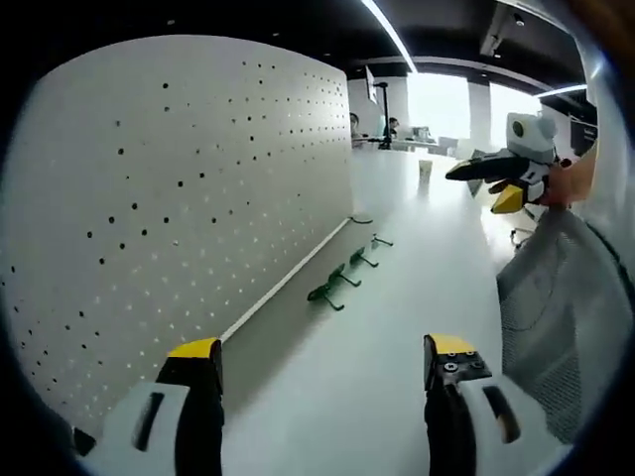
<question>Report the depth difference of the spot at pixel (266, 254) with respect to the spot at pixel (228, 81). I need it in centimeters. Answer in JSON.</question>
<answer>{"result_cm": 12.9}</answer>
<question>I'd like to know which is nearer the camera: the spot at pixel (449, 107) or the spot at pixel (285, 259). Answer in JSON.</question>
<answer>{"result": "spot at pixel (285, 259)"}</answer>
<question>depth of the spot at pixel (379, 133)
I need it in centimeters. Answer in JSON.</question>
<answer>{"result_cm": 196.4}</answer>
<question>Report the depth value at the spot at pixel (361, 241). I need it in centimeters. Answer in JSON.</question>
<answer>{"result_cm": 43.9}</answer>
<question>Tell me the distance from the viewpoint to the spot at pixel (170, 161). I need it in centimeters. Answer in JSON.</question>
<answer>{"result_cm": 14.6}</answer>
<question>dist the spot at pixel (361, 241) to the spot at pixel (379, 133) in centimeters? Answer in JSON.</question>
<answer>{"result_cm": 199.0}</answer>
<question>Report the point-to-point distance between the spot at pixel (228, 81) and the spot at pixel (449, 107). I need it in centimeters. Answer in JSON.</question>
<answer>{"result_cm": 576.0}</answer>
